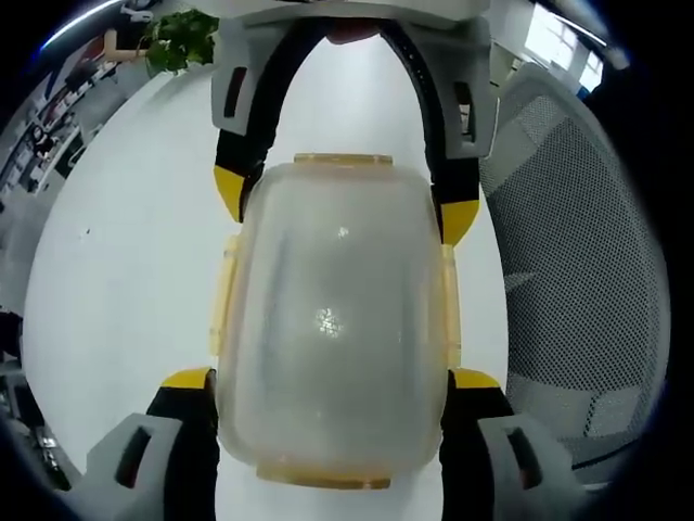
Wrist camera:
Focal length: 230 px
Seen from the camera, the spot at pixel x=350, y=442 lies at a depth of 104 mm.
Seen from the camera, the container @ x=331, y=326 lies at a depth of 135 mm.
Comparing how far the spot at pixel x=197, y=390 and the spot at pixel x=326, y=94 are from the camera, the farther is the spot at pixel x=326, y=94.
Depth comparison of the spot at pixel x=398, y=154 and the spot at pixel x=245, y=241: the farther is the spot at pixel x=398, y=154.
